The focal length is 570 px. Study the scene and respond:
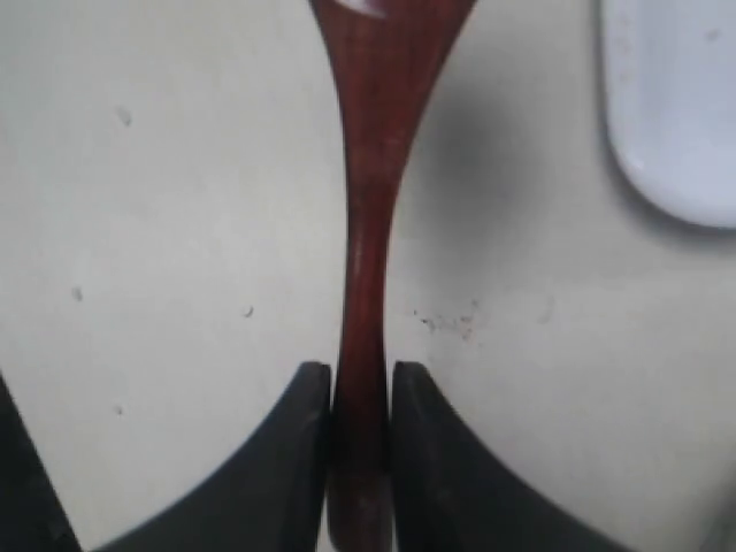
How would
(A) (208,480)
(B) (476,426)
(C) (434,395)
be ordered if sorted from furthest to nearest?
1. (B) (476,426)
2. (C) (434,395)
3. (A) (208,480)

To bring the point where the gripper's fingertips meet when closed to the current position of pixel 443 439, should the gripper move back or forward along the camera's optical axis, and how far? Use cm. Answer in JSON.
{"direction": "back", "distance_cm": 3.4}

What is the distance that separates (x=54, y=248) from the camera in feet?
0.622

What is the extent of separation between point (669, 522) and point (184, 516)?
17.1cm

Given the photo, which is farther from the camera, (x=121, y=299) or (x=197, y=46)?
(x=121, y=299)

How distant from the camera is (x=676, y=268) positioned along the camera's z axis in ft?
0.511

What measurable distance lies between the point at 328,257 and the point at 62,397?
118 mm

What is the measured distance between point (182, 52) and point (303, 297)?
7.9 cm

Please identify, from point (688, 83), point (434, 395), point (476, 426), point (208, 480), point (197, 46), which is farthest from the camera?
point (476, 426)

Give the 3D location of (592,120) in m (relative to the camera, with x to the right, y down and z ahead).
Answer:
(0.057, -0.034, 0.145)

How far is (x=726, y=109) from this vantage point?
5.42 inches

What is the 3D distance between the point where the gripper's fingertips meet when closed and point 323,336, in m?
0.064

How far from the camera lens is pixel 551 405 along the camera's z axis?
0.577ft

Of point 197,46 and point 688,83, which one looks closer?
point 688,83

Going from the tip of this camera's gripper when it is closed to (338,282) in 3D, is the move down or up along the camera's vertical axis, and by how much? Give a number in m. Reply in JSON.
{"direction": "up", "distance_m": 0.023}

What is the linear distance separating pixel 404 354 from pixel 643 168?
0.280 feet

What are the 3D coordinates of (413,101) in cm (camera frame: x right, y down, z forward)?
(0.8, -2.4, 9.0)

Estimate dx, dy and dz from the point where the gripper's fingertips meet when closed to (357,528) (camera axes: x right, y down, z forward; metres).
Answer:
(-0.001, 0.020, -0.013)

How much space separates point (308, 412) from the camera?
93 mm

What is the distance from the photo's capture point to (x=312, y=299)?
178 mm

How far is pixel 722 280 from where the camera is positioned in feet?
0.508

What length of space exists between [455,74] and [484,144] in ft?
0.065

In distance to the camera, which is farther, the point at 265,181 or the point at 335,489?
the point at 265,181

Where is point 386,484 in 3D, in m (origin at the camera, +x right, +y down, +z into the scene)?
(0.004, 0.043, 0.106)

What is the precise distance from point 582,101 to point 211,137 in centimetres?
10.2

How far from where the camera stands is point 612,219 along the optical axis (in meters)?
0.153

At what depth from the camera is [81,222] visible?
184mm
